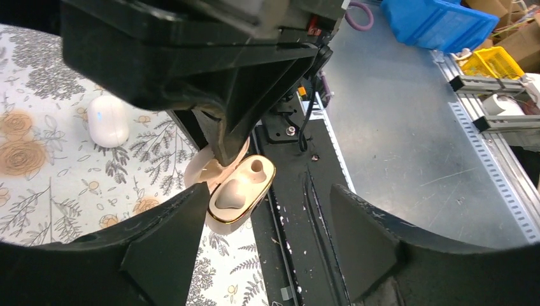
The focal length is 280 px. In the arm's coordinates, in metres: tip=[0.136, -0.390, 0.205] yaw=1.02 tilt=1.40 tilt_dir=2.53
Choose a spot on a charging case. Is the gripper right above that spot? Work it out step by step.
Charging case: pixel (239, 182)
Where the gripper would land: (261, 198)
Gap right in the image ~ -0.013 m
Gap up in the image ~ 0.008 m
Image right, in the arm's axes = (cos(yaw), sin(yaw)) = (cos(1.02), sin(1.02)) = (0.523, 0.852)
Image up, in the arm's axes = (-sin(yaw), cos(yaw)) = (-0.852, 0.523)
Move = gap right * image right + gap up * image up = -0.013 * (0.523, 0.852) + 0.008 * (-0.852, 0.523) = (-0.014, -0.007) m
Goal = tip + move = (0.136, -0.390) + (-0.014, -0.007) = (0.122, -0.397) m
Distance to move = sqrt((-0.014)**2 + (-0.007)**2) = 0.016 m
Lined up (within 0.02 m)? 0.016 < 0.02, so yes
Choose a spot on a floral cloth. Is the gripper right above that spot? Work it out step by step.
Floral cloth: pixel (78, 185)
Where the gripper would land: (261, 198)
Gap right in the image ~ -0.155 m
Gap up in the image ~ 0.059 m
Image right, in the arm's axes = (cos(yaw), sin(yaw)) = (cos(1.02), sin(1.02)) = (0.523, 0.852)
Image up, in the arm's axes = (-sin(yaw), cos(yaw)) = (-0.852, 0.523)
Move = gap right * image right + gap up * image up = -0.155 * (0.523, 0.852) + 0.059 * (-0.852, 0.523) = (-0.131, -0.101) m
Goal = tip + move = (0.136, -0.390) + (-0.131, -0.101) = (0.005, -0.491) m
Distance to move = sqrt((-0.131)**2 + (-0.101)**2) = 0.165 m
Lined up (within 0.02 m)? 0.165 >= 0.02, so no
